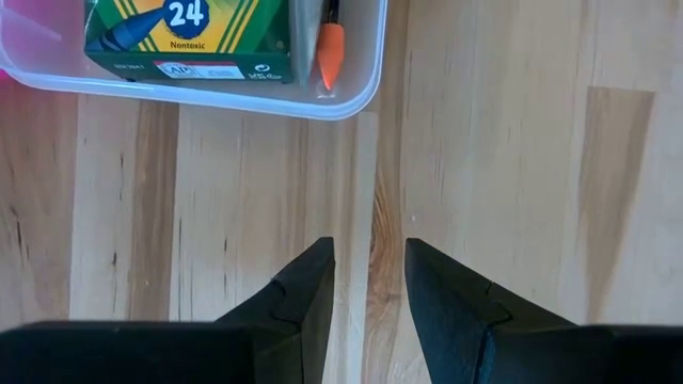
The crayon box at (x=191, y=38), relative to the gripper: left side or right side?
Left
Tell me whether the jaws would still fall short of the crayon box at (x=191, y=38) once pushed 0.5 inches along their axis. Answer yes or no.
Yes
